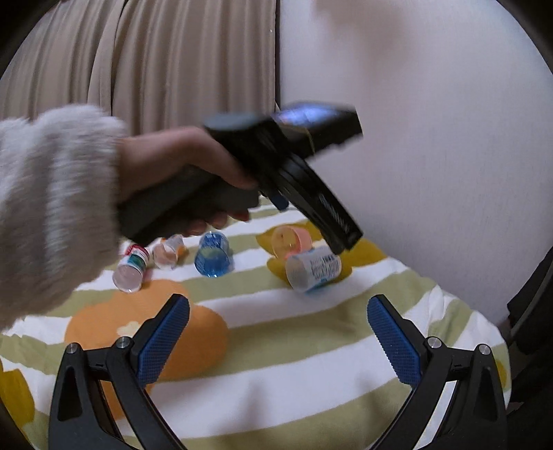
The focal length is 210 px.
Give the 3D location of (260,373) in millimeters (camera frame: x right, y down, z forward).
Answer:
(-20, 175, 229)

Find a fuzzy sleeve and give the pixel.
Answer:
(52, 208)

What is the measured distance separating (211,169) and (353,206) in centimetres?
66.4

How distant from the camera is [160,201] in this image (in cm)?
12.9

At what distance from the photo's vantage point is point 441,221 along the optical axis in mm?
410

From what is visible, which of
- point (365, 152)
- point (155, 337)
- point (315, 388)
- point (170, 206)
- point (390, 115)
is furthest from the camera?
point (365, 152)

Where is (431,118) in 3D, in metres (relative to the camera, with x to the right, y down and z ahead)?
(0.366, -0.272, 0.351)

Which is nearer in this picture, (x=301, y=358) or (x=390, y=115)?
(x=301, y=358)

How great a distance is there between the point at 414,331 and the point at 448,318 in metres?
0.322

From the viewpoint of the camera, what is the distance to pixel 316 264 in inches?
13.47

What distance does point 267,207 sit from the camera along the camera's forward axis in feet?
2.384

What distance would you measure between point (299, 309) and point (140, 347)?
0.976 ft

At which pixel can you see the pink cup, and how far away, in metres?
(290, 242), 0.485 metres

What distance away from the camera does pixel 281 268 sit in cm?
43.5

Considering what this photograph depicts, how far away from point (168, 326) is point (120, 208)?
8.8cm

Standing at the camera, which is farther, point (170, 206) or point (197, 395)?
point (197, 395)

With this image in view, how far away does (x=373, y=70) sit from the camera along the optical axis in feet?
1.435

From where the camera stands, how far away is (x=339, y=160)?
714 millimetres

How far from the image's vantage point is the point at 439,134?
0.348 m
